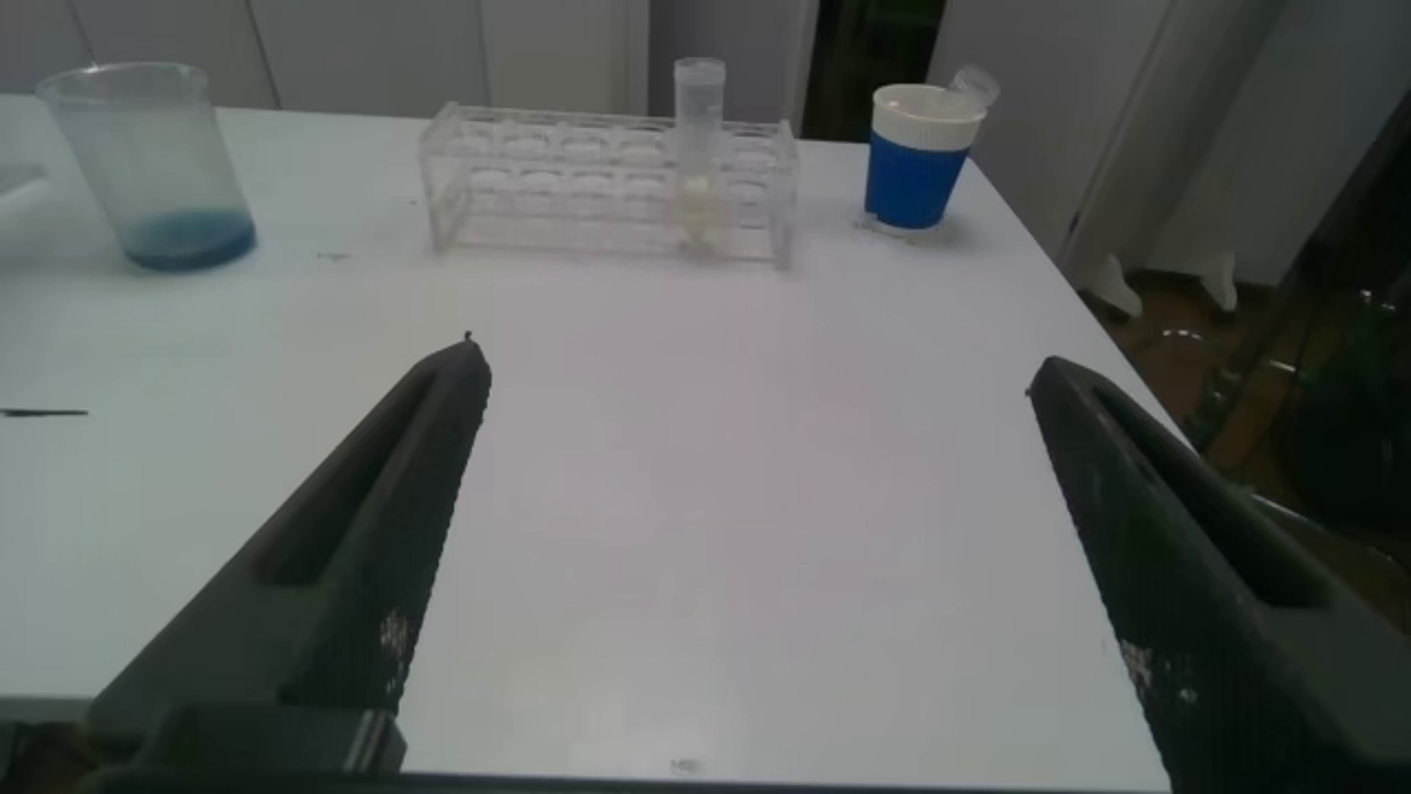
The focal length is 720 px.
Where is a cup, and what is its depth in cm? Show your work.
Location: (128, 109)
Edge pixels: (115, 65), (179, 269)
Size in the image = sqrt((179 - 115)**2 + (269 - 65)**2) = 214 px
Actual size ~ 12.0 cm
Distance from the camera = focal length * actual size / size in the image = 720 * 12.0 / 214 = 40.4 cm
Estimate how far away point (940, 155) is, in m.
0.49
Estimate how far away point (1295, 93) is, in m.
1.60
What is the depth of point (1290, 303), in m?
0.96
